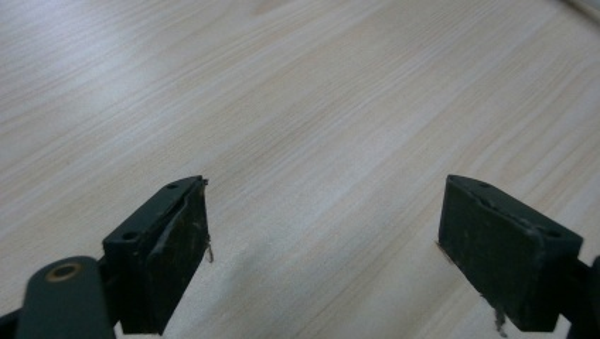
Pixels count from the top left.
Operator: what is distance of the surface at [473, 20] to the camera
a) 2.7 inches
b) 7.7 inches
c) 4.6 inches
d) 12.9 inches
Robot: b) 7.7 inches
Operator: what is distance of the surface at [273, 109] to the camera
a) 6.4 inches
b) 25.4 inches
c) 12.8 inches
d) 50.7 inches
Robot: a) 6.4 inches
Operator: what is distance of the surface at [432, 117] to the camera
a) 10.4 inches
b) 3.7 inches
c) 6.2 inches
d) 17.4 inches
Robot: c) 6.2 inches
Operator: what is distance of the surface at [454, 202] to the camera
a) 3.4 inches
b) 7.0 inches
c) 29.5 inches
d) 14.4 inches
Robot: a) 3.4 inches
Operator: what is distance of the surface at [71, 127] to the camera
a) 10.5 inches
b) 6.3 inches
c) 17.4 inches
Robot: b) 6.3 inches
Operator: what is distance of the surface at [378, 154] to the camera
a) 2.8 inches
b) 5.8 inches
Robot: b) 5.8 inches
